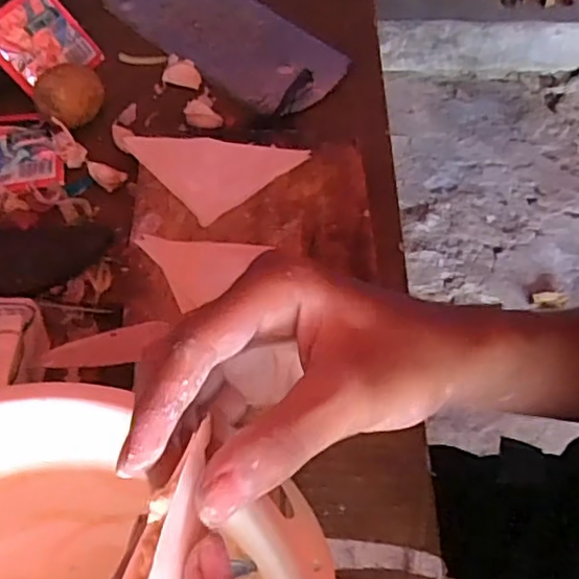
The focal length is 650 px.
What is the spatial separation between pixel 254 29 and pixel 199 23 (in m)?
0.05

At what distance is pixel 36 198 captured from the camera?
1.492 ft

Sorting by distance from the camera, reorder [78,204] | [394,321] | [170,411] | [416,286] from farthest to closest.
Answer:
1. [416,286]
2. [78,204]
3. [394,321]
4. [170,411]

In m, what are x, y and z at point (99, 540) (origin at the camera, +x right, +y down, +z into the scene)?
(-0.102, 0.134, 0.344)

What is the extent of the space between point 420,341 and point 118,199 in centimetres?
30.6

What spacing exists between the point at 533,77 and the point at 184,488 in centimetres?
183.0

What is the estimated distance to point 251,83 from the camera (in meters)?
0.53

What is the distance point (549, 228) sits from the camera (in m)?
1.48

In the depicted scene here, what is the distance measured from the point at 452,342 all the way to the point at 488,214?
1323 mm

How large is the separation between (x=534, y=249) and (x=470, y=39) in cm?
58.5

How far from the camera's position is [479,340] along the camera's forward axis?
25.2 cm

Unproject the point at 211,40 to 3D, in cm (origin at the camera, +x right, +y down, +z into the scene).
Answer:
(-6.9, -22.0, 55.7)

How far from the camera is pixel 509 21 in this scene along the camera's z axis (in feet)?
5.30

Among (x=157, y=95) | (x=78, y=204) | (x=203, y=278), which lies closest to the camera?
(x=203, y=278)

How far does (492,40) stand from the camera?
65.19 inches

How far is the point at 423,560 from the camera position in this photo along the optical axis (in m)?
0.36

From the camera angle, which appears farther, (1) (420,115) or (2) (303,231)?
(1) (420,115)

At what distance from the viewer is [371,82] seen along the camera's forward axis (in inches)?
21.85

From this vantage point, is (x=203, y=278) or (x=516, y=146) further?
(x=516, y=146)

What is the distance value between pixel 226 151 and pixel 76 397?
0.804 feet

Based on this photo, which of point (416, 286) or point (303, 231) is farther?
point (416, 286)

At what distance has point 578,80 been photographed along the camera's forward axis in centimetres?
173.9

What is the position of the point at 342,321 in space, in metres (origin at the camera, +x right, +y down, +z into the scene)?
(0.018, 0.011, 0.224)
